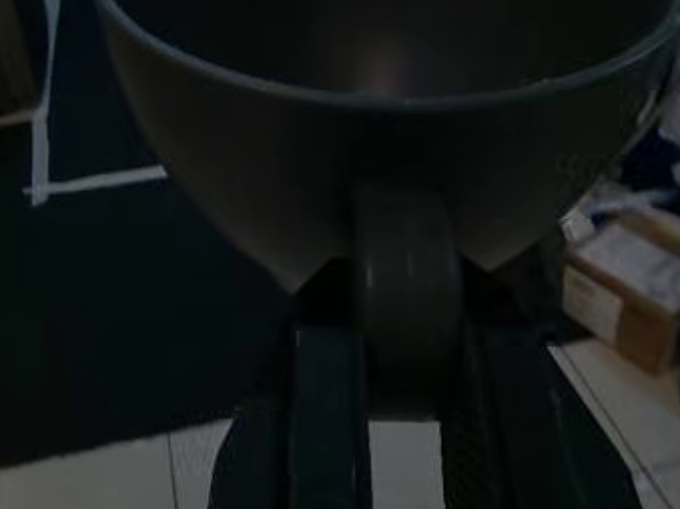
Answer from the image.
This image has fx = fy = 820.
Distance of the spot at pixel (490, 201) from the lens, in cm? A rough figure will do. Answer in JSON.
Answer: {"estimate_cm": 11}
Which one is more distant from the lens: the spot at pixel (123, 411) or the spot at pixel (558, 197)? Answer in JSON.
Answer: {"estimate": "spot at pixel (123, 411)"}
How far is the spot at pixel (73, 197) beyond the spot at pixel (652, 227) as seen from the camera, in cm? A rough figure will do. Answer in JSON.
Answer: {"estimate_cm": 28}
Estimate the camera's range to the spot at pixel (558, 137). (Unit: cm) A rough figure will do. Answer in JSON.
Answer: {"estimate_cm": 10}
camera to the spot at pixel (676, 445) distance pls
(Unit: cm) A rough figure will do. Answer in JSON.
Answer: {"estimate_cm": 94}
